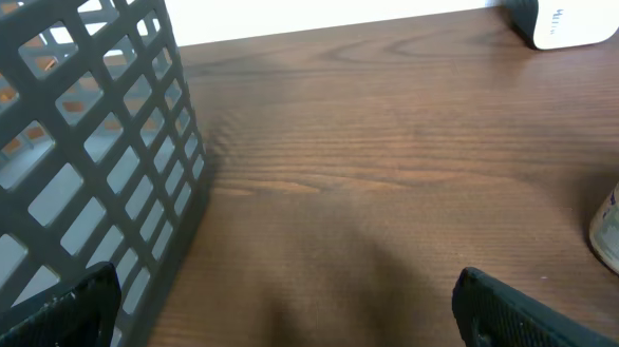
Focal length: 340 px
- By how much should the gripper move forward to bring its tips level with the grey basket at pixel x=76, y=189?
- 2.3 inches or so.
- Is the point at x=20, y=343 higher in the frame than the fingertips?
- No.
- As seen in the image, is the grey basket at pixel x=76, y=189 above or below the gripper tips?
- The grey basket at pixel x=76, y=189 appears above the gripper tips in the image.
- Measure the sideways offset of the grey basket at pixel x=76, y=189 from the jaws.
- 3.6 inches to the left, roughly.
